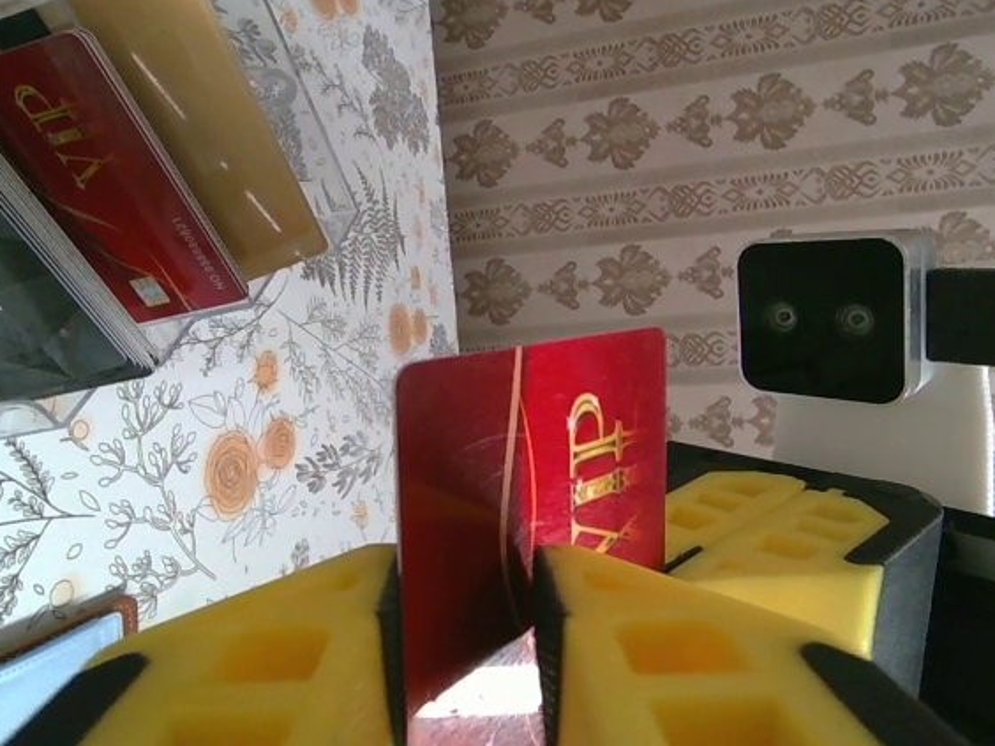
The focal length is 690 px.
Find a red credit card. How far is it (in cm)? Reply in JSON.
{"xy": [48, 97], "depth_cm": 16.8}
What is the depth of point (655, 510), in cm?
11.5
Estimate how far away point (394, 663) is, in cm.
8.0
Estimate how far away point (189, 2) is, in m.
0.171
